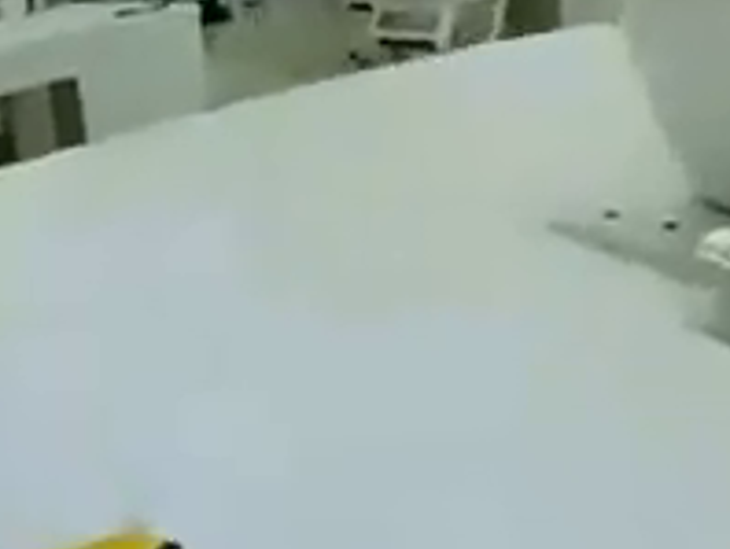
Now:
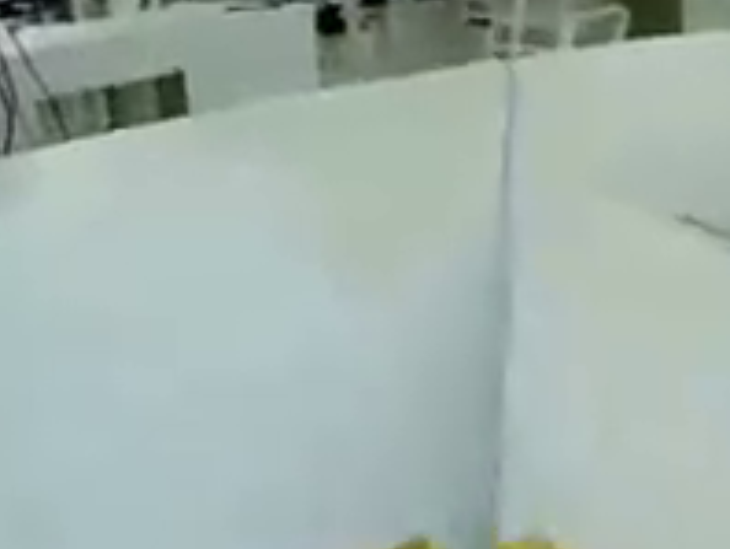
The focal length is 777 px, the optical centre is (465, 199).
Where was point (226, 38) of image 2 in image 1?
[119, 45]
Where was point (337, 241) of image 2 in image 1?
[259, 261]
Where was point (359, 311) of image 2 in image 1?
[287, 323]
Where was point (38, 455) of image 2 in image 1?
[52, 463]
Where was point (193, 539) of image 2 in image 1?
[193, 512]
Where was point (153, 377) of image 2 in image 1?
[130, 391]
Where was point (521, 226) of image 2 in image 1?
[413, 239]
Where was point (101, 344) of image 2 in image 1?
[79, 366]
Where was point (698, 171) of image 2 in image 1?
[564, 179]
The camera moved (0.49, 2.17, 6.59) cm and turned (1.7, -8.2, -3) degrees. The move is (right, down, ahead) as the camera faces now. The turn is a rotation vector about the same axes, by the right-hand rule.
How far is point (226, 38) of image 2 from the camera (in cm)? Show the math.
In image 1: (119, 45)
Lens distortion: too large to triangulate
Depth: about 193.6 cm
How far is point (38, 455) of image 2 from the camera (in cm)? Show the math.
In image 1: (52, 463)
Lens distortion: too large to triangulate
Depth: about 19.4 cm
